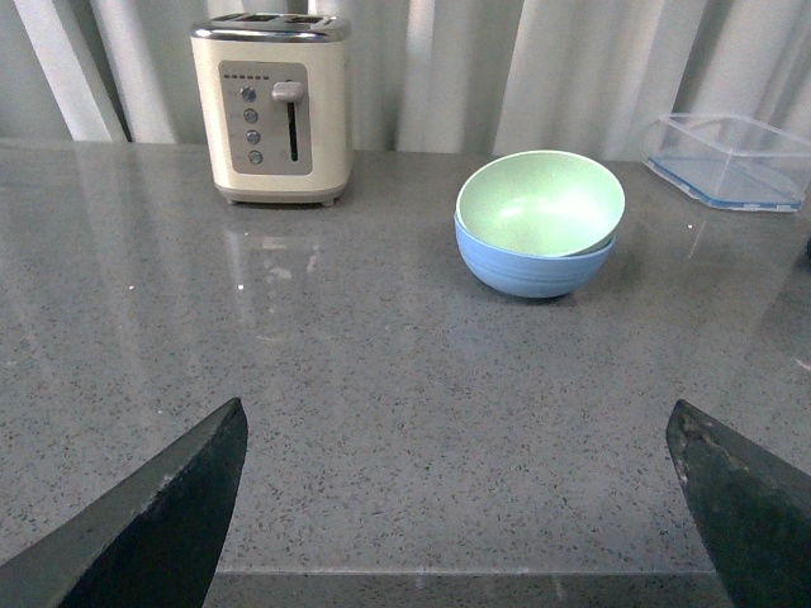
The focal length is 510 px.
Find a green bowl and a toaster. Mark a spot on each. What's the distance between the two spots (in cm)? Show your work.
Green bowl: at (553, 203), depth ≈ 45.4 cm
Toaster: at (271, 70), depth ≈ 47.7 cm
Offset across the image ≈ 29.1 cm
Depth offset = 47.7 - 45.4 = 2.3 cm
Distance = √(offset across the image² + depth offset²) = √(29.1² + 2.3²) = 29.2 cm
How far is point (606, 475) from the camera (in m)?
0.28
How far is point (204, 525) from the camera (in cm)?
8.2
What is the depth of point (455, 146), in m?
0.79
